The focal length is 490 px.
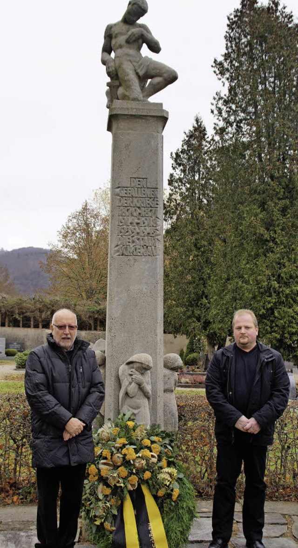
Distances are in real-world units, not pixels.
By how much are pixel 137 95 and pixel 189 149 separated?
2289cm

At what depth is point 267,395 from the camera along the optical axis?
12.6 ft

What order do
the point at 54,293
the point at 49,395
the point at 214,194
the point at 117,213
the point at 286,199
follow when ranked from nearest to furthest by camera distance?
the point at 49,395, the point at 117,213, the point at 286,199, the point at 214,194, the point at 54,293

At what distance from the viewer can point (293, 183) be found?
701 inches

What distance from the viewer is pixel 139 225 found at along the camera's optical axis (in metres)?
5.27

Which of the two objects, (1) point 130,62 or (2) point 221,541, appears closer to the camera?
(2) point 221,541

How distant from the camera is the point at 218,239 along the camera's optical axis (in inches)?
895

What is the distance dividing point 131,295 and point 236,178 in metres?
15.9

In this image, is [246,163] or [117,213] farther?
[246,163]

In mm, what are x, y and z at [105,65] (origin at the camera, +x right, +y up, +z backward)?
(-502, 2432, -5699)

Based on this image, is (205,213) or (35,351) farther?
(205,213)

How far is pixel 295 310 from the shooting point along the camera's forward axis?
56.0 ft

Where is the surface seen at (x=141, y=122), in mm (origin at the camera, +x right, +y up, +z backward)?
(-80, 1678, -5422)

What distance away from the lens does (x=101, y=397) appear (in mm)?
3641

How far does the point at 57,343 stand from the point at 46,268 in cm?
3235

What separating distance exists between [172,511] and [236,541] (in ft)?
2.54

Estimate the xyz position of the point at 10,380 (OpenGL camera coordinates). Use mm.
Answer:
(-4704, -3617, -16656)

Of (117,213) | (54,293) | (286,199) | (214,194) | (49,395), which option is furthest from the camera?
(54,293)

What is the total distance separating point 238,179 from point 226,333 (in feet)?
22.8

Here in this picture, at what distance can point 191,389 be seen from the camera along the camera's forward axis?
16.0m

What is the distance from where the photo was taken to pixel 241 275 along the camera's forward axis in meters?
19.6

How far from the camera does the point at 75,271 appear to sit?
33.2 meters

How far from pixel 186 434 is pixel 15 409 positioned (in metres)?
1.96
